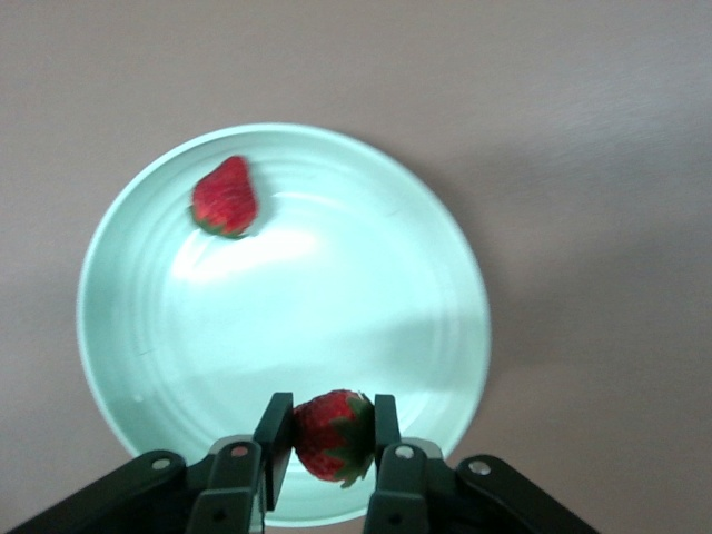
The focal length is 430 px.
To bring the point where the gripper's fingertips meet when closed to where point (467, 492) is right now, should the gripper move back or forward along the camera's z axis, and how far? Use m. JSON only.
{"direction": "back", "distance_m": 0.059}

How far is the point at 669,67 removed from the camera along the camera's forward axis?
19.8 cm

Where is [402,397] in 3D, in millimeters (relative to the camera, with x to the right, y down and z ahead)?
(22, 66, 224)

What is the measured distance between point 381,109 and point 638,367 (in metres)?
0.185

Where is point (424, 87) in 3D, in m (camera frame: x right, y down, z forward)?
(0.031, -0.089, 0.207)

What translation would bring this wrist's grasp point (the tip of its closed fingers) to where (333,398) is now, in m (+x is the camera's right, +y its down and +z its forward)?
(0.001, -0.017, -0.011)

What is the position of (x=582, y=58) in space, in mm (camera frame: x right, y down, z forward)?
(104, -100, 200)

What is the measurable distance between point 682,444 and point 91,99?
35.7cm

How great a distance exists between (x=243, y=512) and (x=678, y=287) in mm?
226

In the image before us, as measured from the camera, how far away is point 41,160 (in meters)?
0.227

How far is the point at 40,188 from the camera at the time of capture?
9.04 inches

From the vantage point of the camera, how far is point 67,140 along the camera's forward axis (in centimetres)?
22.4

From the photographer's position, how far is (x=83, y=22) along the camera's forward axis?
8.44 inches

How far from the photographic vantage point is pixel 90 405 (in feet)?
0.813

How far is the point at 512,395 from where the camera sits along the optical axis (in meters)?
0.228

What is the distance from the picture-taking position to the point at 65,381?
0.809 ft

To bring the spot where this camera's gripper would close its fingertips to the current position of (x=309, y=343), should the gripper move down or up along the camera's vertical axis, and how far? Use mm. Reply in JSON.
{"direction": "up", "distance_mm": 25}

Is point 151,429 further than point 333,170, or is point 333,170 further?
point 151,429

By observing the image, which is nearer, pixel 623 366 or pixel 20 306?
pixel 623 366

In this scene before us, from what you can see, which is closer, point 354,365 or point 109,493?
point 109,493

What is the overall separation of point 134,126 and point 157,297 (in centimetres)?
8.9

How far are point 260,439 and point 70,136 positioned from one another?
19.8cm

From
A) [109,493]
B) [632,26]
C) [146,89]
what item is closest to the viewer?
[109,493]

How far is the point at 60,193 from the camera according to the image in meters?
0.229

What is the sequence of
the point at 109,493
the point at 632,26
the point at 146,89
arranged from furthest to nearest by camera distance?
the point at 146,89, the point at 632,26, the point at 109,493

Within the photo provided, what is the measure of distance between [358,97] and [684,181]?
162mm

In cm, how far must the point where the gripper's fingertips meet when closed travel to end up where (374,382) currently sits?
6.4
